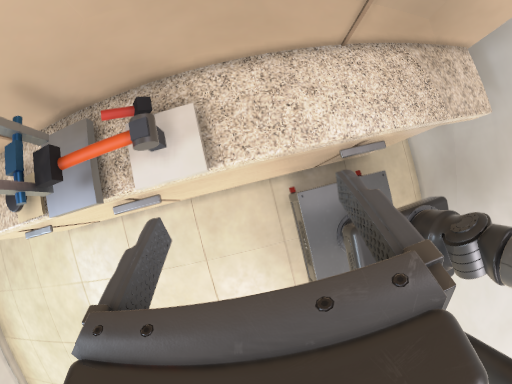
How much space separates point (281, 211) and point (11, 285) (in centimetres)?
225.1

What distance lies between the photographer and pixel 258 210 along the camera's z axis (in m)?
1.396

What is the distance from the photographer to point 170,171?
436mm

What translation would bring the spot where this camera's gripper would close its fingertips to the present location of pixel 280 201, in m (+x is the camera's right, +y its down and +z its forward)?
(0.140, 0.042, 1.247)

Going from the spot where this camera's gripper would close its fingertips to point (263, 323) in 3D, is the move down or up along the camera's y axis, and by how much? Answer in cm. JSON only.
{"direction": "down", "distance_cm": 2.2}

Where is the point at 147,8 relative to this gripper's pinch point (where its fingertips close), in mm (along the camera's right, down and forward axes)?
(-148, -269, 118)

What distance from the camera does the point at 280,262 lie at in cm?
138.8

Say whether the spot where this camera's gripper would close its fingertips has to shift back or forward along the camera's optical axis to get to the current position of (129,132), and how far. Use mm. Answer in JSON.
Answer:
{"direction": "forward", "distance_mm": 182}

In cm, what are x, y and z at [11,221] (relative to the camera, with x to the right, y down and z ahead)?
(-65.1, 7.8, 45.5)

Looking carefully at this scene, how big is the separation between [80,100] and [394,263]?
1.970 ft

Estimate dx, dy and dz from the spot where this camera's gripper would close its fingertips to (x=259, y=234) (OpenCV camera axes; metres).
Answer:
(0.024, 0.223, 1.236)

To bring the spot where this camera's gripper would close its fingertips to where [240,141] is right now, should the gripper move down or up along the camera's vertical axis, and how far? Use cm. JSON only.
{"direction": "up", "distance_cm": 10.7}

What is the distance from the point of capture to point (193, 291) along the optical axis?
136.6 cm

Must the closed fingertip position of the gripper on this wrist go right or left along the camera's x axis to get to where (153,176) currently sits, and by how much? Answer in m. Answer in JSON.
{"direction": "left", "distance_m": 0.180}

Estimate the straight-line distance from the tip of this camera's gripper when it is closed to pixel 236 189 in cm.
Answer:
124.7

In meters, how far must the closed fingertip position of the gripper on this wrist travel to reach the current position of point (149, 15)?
0.335

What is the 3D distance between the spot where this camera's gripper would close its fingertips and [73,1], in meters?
0.341

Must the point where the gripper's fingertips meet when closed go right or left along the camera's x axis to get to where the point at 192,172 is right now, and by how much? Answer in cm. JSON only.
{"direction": "left", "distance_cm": 10.6}

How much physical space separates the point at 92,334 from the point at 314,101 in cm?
51.4

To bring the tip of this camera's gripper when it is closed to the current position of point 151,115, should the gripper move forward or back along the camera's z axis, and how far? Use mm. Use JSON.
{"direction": "forward", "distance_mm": 186}
